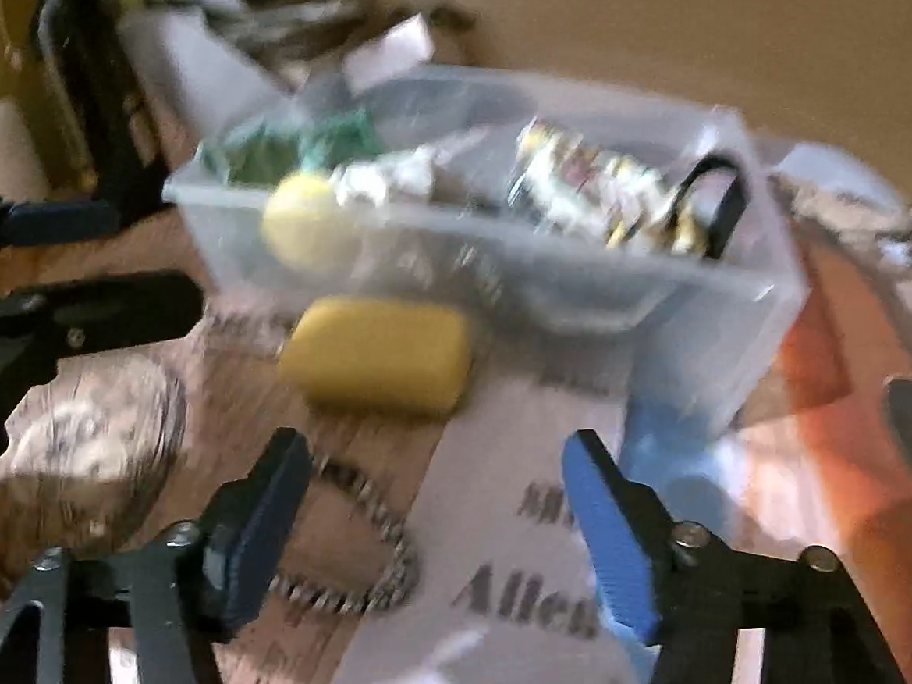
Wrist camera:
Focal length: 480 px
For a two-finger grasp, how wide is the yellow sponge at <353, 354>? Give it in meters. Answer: 0.040 m
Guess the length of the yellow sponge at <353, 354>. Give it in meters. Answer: 0.068 m
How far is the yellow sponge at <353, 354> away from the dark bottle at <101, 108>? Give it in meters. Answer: 0.297 m
